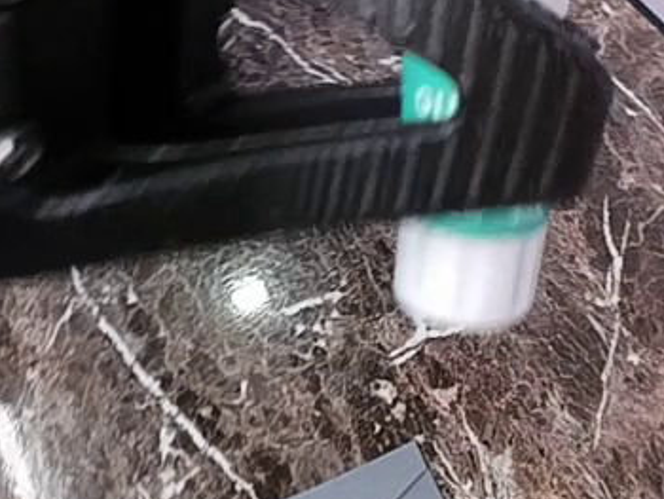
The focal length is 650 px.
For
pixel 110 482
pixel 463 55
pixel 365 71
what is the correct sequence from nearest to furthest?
pixel 463 55 → pixel 110 482 → pixel 365 71

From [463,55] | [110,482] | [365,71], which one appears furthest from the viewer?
[365,71]

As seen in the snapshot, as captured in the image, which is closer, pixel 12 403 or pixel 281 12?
pixel 12 403

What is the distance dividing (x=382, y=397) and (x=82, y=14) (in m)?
0.331

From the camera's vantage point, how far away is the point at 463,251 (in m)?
0.077

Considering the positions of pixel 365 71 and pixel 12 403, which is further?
pixel 365 71

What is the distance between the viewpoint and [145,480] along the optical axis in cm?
34.8

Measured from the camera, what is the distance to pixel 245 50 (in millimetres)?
492

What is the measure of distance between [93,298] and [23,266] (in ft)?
1.143

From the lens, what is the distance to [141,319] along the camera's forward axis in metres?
0.393

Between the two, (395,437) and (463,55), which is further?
(395,437)

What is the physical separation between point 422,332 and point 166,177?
33.5 centimetres

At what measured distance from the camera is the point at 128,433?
36.0 centimetres

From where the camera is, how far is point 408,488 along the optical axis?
13.63 inches

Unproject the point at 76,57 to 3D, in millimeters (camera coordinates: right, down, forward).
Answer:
(-29, -22, 68)

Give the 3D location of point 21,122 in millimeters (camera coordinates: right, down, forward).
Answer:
(-34, -14, 65)

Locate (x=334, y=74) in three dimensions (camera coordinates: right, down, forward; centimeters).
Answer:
(0.4, -13.0, 47.8)

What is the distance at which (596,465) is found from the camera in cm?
35.1

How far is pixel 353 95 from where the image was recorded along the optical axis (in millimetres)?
97

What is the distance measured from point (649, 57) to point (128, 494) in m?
0.507

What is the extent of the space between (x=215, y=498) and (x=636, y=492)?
0.248 metres

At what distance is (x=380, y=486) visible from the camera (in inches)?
13.66

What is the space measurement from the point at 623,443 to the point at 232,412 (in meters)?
0.236
